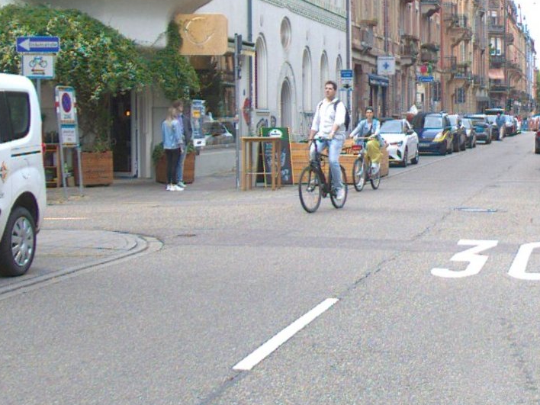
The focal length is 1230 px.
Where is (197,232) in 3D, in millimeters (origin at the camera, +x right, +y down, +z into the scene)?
(-943, 372, 16868)

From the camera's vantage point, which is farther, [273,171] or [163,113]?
[163,113]

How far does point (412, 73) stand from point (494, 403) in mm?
62977

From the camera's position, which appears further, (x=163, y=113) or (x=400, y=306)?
(x=163, y=113)

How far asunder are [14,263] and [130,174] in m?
16.8

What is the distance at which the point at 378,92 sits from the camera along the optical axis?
189ft

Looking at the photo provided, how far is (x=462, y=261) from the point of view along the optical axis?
13441 millimetres

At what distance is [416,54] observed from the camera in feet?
216

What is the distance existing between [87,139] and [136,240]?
11.8m

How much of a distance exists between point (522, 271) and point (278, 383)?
5716 millimetres

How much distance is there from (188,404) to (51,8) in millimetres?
21159

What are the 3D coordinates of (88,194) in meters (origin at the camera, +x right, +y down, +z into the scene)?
(-3.62, -0.16, 25.77)

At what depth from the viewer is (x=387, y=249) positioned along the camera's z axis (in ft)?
49.0

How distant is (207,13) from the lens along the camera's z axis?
3070 centimetres

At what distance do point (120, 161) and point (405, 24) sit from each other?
37799mm

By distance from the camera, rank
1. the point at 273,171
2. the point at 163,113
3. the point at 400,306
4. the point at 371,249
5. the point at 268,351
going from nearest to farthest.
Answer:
the point at 268,351 < the point at 400,306 < the point at 371,249 < the point at 273,171 < the point at 163,113

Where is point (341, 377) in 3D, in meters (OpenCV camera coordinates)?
(0.43, 0.99, 7.40)

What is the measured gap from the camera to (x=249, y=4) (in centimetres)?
3439

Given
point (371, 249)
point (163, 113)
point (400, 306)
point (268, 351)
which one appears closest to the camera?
point (268, 351)

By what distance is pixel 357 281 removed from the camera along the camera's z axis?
11.8m

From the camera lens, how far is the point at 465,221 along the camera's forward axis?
18.7 meters

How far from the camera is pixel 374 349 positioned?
832 centimetres
